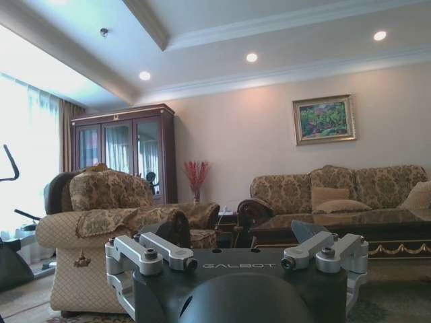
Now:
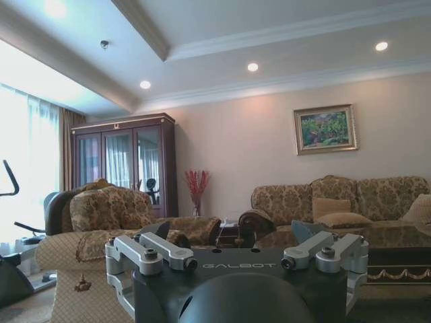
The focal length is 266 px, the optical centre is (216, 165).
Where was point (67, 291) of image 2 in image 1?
[66, 270]
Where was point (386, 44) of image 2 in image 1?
[384, 33]
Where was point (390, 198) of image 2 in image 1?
[388, 187]
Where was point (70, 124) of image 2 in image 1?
[70, 116]
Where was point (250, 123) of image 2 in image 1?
[249, 114]
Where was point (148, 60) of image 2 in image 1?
[147, 49]
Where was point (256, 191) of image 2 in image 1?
[256, 181]
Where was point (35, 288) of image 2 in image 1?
[35, 274]
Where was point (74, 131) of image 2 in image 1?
[74, 122]
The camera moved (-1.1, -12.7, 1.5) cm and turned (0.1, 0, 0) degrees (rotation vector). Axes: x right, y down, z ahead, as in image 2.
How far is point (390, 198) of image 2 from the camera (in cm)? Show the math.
Same point in image 1: (388, 187)
Lens distortion: small
With the camera's turn undone = (388, 187) rotated by (-0.1, 0, 0) degrees = (388, 187)
Parallax in y = 187 - 198 = -11 px
Pixels from centre = 187 - 165 = 22 px
Depth = (focal length × move down - pixels from centre × move ahead) / parallax = (266 × (-12.7) - 22 × 1.5) / (-11) = (-3378.2 - 33) / (-11) = -3411.2 / (-11) = 310.1 cm
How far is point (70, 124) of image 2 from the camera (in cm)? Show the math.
Same point in image 1: (70, 116)
Lens distortion: small
With the camera's turn undone = (70, 116) rotated by (-0.1, 0, 0) degrees = (70, 116)
Parallax in y = 116 - 124 = -8 px, too small to triangulate
Estimated depth ≈ 408.2 cm
